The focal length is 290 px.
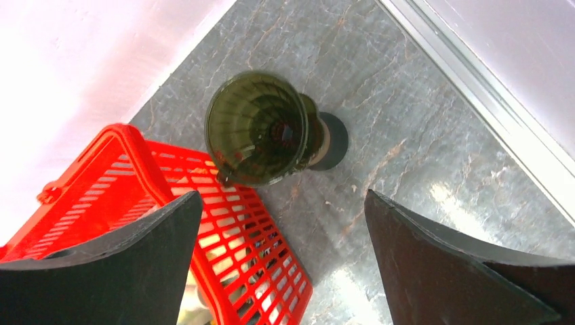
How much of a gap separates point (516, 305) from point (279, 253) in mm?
416

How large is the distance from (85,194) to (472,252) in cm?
41.8

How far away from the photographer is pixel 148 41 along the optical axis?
1.651 ft

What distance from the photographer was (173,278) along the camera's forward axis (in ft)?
0.37

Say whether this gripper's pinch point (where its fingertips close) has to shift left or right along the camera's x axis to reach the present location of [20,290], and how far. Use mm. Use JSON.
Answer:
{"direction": "left", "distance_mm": 43}

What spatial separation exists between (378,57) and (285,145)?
0.20 m

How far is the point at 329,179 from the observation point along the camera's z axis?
1.483 feet

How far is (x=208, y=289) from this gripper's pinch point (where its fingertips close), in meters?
0.15

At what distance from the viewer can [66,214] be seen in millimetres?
380

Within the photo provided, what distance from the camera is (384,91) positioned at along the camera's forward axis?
0.42m

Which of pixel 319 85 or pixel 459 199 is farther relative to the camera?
pixel 319 85

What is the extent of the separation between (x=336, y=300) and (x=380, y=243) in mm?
375

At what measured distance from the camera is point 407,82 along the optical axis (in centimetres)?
40.4

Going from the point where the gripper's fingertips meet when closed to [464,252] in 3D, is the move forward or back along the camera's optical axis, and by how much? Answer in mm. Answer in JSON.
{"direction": "back", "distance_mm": 77}

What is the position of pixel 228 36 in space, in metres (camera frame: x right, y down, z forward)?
(-0.104, -0.226, 0.521)

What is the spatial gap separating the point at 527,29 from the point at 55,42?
0.63 m

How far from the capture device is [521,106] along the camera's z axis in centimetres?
35.6

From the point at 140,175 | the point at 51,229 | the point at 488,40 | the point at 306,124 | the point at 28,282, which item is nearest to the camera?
the point at 28,282

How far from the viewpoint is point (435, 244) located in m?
0.08

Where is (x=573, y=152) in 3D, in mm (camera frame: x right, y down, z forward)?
(331, -13, 334)

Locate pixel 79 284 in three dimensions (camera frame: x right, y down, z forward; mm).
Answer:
(-44, 26, 61)

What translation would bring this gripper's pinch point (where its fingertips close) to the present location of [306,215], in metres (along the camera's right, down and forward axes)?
(0.034, 0.067, 0.320)

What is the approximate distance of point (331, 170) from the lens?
1.478 ft

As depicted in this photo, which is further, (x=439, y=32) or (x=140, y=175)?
(x=439, y=32)

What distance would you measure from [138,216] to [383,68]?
1.550 ft

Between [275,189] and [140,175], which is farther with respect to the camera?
[275,189]

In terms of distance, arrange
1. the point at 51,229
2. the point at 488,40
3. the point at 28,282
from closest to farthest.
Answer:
the point at 28,282 < the point at 488,40 < the point at 51,229
